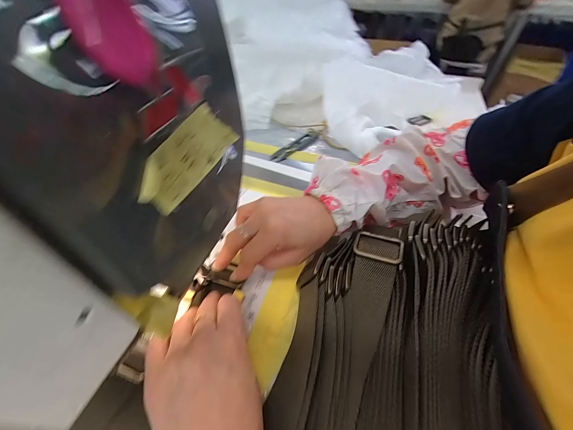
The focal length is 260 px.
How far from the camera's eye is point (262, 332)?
9.25 inches

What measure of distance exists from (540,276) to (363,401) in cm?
14.8

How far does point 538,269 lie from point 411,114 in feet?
1.410

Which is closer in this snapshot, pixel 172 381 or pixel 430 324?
pixel 172 381

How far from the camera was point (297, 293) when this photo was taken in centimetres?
25.8

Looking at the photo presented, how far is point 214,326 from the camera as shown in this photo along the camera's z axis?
18.7 centimetres

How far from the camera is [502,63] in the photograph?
206.7 cm

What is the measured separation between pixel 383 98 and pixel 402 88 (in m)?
0.051

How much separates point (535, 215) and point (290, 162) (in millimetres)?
299

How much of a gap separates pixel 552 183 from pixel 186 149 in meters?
0.242

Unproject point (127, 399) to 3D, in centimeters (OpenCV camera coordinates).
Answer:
(-11.9, 13.8, 19.2)

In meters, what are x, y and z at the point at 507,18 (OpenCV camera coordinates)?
(1.676, -1.488, 1.950)

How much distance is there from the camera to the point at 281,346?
226mm

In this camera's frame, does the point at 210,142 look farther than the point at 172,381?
No

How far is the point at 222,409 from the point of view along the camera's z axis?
0.152 metres

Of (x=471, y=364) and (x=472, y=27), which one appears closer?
(x=471, y=364)

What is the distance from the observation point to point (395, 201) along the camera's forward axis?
0.283 metres

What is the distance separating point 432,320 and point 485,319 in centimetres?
4.4

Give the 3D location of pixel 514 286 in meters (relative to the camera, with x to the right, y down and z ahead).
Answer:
(0.166, 0.052, 0.187)

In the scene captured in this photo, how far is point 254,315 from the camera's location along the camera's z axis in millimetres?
247

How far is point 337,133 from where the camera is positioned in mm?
444

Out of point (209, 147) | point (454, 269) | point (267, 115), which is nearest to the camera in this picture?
point (209, 147)

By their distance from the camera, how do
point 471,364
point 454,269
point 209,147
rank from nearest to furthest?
point 209,147 < point 471,364 < point 454,269
